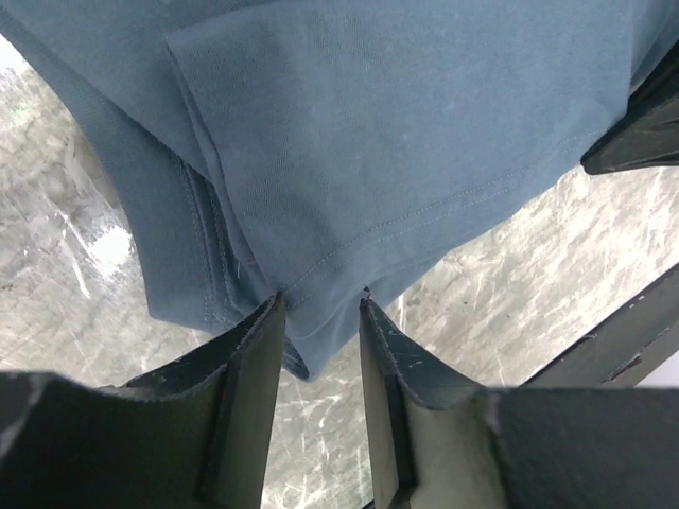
The spot at pixel 462,357 or the spot at pixel 584,112: which one is farther away from the camera? Format: JSON
Answer: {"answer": "spot at pixel 462,357"}
How far from the camera would you say the spot at pixel 532,100 is (cm)? Format: JSON
Answer: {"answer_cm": 17.8}
How do the spot at pixel 316,476 and the spot at pixel 48,346 compare, which is closer to the camera? Format: JSON
Answer: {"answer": "spot at pixel 48,346"}
I'm wondering how far the spot at pixel 584,112 is from the spot at pixel 316,476. (Unit: cm) Format: JSON
Answer: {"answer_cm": 25.4}
Where along the depth axis is the spot at pixel 337,148, counting from the camera (cm)? Format: JSON
Answer: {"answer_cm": 14.9}
